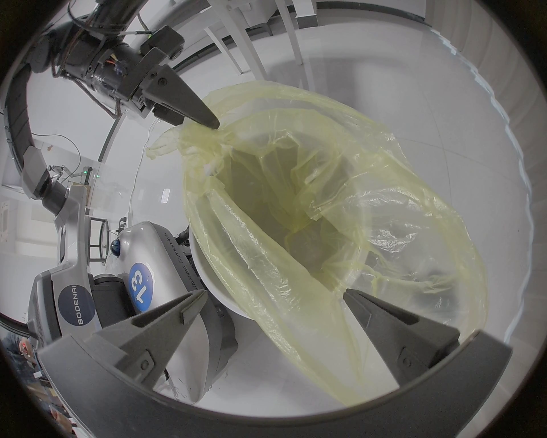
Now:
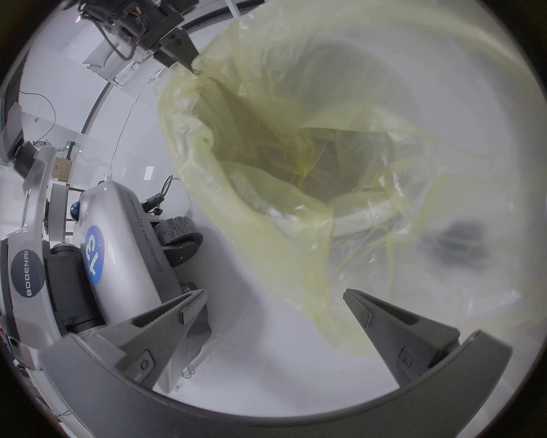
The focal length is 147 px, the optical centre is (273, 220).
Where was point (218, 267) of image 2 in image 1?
hidden
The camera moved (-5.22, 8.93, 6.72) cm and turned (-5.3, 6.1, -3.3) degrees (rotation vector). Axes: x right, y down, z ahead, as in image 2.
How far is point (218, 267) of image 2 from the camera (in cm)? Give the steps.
Match in image 1: hidden, so can't triangulate
Depth ~ 35.7 cm
